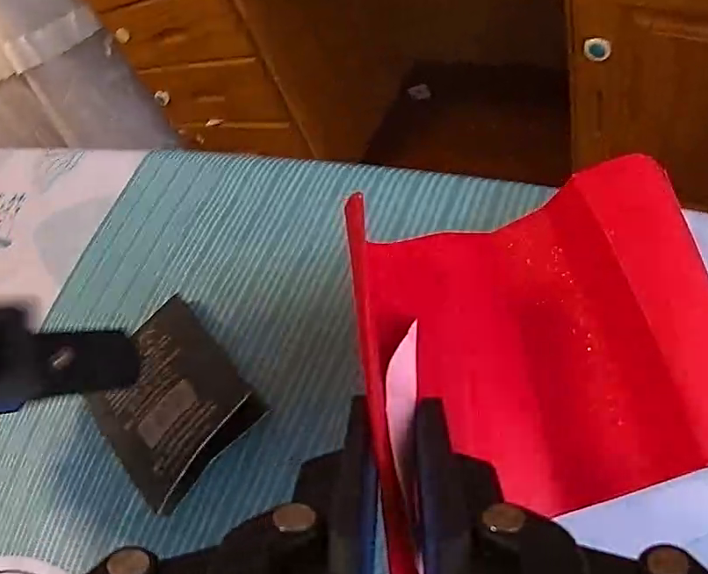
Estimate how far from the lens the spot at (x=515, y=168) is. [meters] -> 1.057 m
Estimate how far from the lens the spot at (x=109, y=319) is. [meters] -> 0.231 m
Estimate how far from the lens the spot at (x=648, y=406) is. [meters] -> 0.122 m
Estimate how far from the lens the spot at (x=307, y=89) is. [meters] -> 0.943 m
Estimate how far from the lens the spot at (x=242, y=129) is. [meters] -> 1.021 m
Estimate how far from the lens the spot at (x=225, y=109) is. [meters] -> 0.978 m
